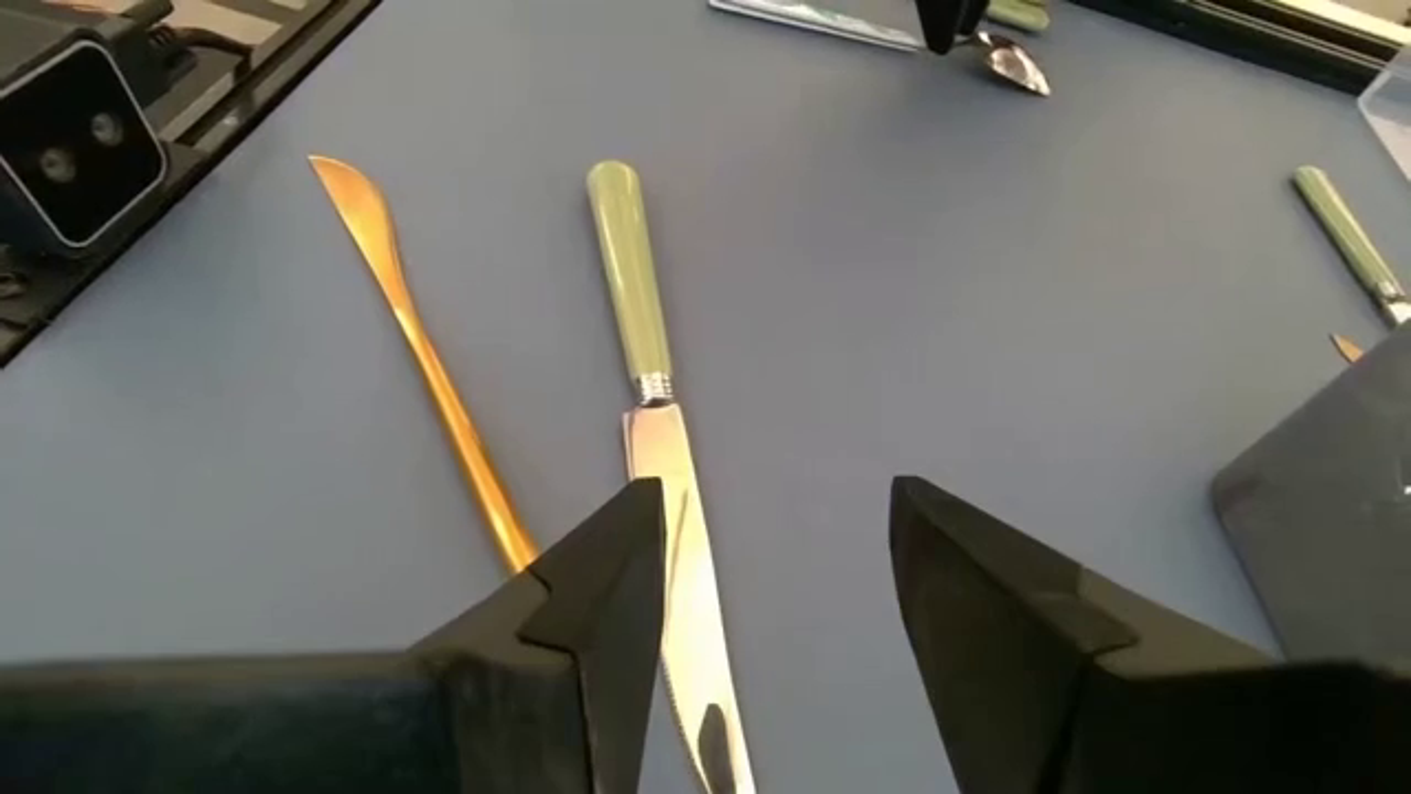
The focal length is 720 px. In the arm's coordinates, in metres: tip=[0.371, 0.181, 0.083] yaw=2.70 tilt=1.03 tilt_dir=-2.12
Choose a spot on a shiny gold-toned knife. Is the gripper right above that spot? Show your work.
Shiny gold-toned knife: pixel (419, 351)
Where the gripper would land: (677, 684)
Error right in the picture ≈ -0.084 m
Error up in the picture ≈ 0.091 m
Picture right, in the arm's axes = (cos(yaw), sin(yaw)) = (cos(2.70), sin(2.70)) = (-0.904, 0.427)
Picture up, in the arm's axes = (-sin(yaw), cos(yaw)) = (-0.427, -0.904)
Move = error right × picture right + error up × picture up = -0.084 × (-0.904, 0.427) + 0.091 × (-0.427, -0.904) = (0.037, -0.118) m
New position = tip + move = (0.371, 0.181) + (0.037, -0.118) = (0.408, 0.063) m
Distance to move = √(0.037² + (-0.118)²) = 0.124 m
Lined up (within 0.02 m)? 0.124 ≥ 0.02, so no
